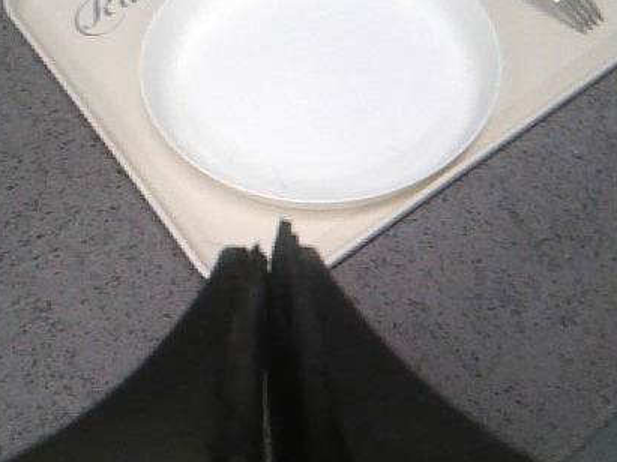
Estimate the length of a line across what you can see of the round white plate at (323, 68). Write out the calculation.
Real size ≈ 18.2 cm
Edges: (141, 71), (499, 71)
Size in the image = 499 - 141 = 358 px
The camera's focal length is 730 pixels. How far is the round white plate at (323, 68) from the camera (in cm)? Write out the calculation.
Depth = focal length * real size / size in the image = 730 * 18.2 / 358 = 37.1 cm
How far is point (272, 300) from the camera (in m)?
0.11
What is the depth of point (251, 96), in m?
0.39
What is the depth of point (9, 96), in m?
0.40
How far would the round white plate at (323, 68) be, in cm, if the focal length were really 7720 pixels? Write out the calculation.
Depth = focal length * real size / size in the image = 7720 * 18.2 / 358 = 392.5 cm
